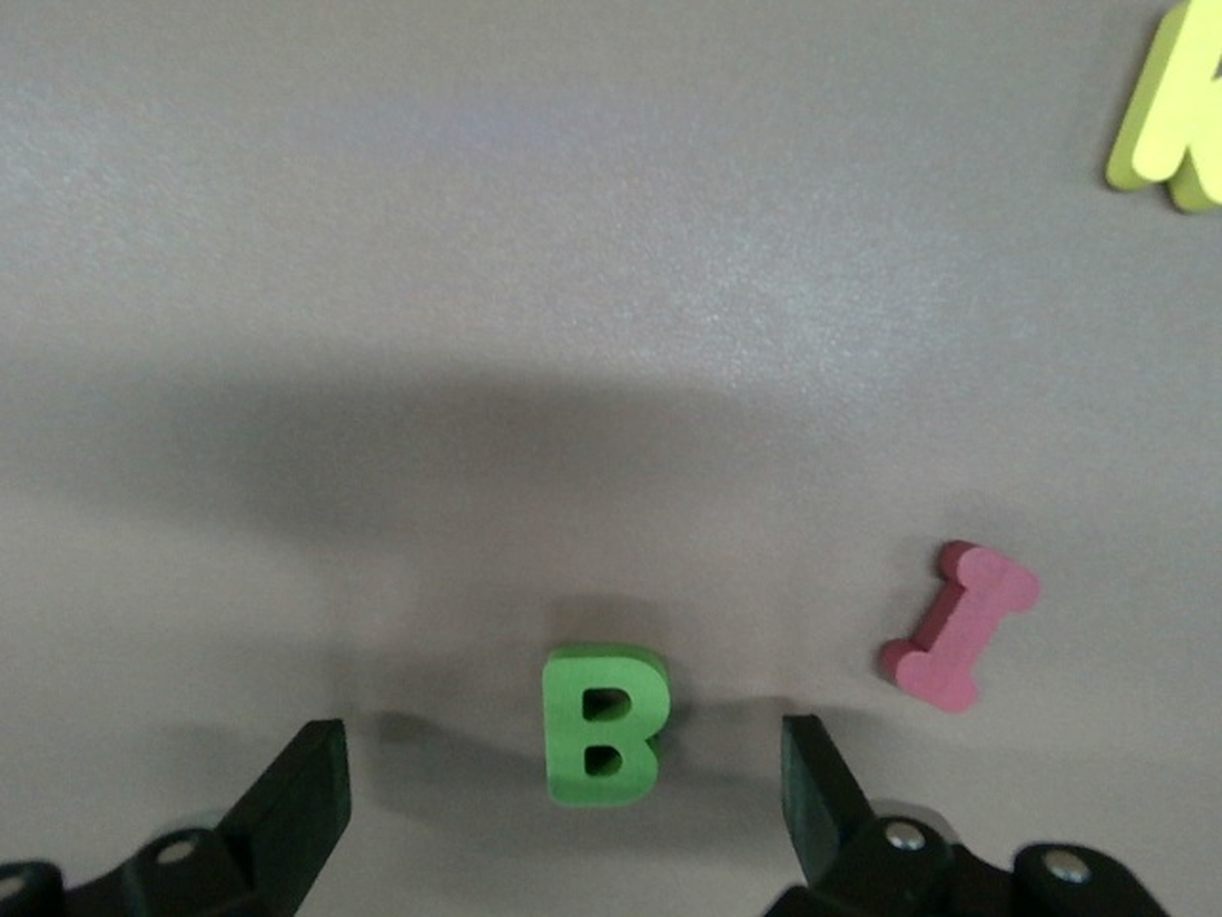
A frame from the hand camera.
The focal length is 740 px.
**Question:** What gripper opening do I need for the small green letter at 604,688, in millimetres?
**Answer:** 23 mm

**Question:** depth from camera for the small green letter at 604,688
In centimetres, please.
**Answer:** 14.9 cm

